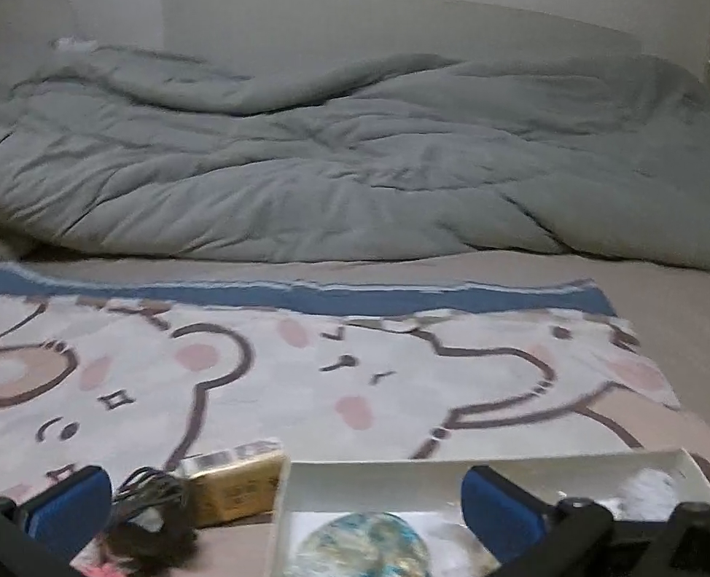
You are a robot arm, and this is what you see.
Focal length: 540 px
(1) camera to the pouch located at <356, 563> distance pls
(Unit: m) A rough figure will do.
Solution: 0.30 meters.
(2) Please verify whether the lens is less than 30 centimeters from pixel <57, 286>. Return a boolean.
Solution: False
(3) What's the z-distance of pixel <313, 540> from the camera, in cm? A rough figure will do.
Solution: 32 centimeters.
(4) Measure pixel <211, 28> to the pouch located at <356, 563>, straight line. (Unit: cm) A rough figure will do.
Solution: 117 centimeters.
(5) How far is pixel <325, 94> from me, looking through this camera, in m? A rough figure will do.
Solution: 1.04 meters.
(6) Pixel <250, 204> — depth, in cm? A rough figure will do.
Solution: 76 centimeters.
